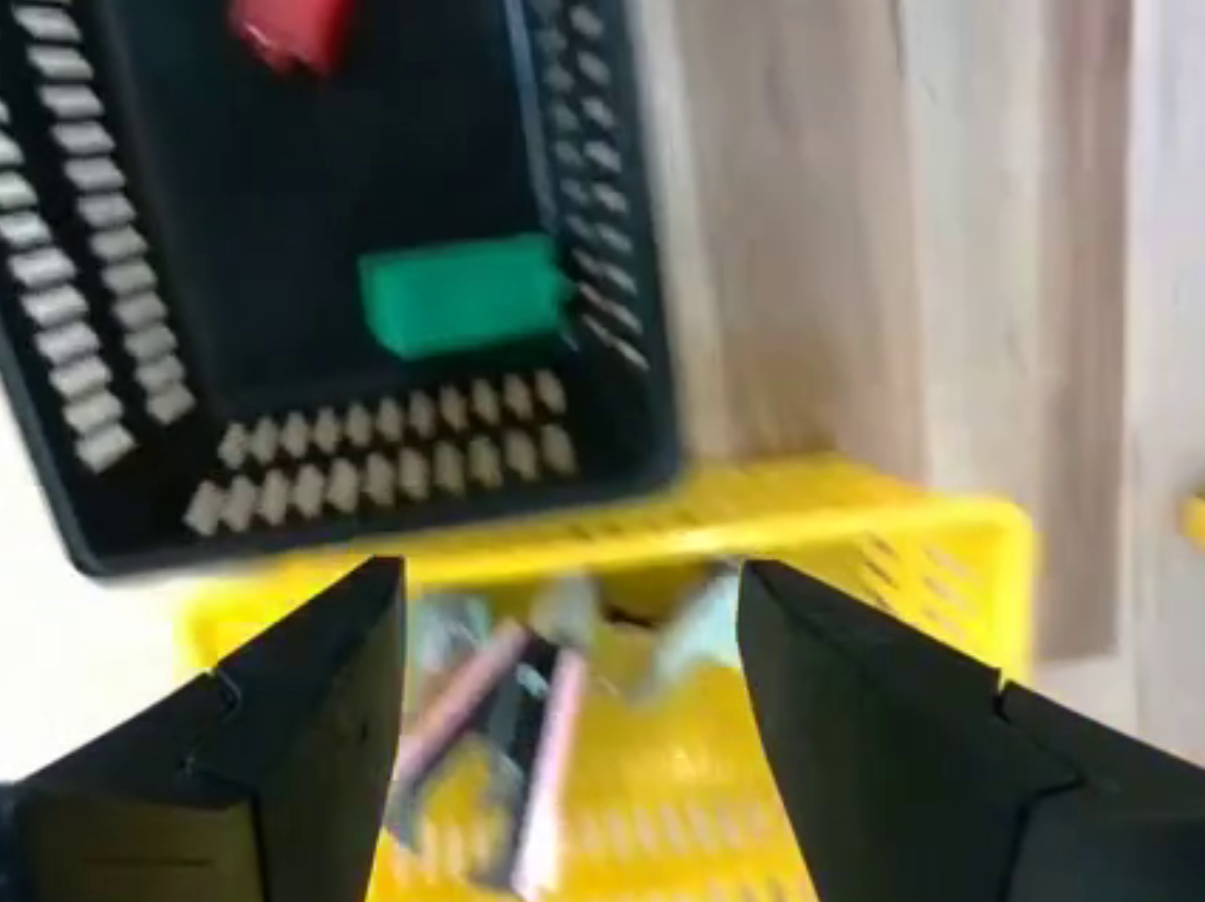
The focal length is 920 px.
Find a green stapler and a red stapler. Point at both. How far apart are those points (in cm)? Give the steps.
Green stapler: pixel (465, 301), depth ≈ 17.8 cm
Red stapler: pixel (292, 1), depth ≈ 16.3 cm
Gap across the image ≈ 6.0 cm
Depth gap = 17.8 - 16.3 = 1.5 cm
Total distance = √(gap across the image² + depth gap²) = √(6.0² + 1.5²) = 6.2 cm
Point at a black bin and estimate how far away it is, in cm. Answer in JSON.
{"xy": [94, 428], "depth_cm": 16.8}
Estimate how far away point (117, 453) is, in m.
0.173
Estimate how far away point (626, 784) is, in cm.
24.1
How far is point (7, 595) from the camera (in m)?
0.228
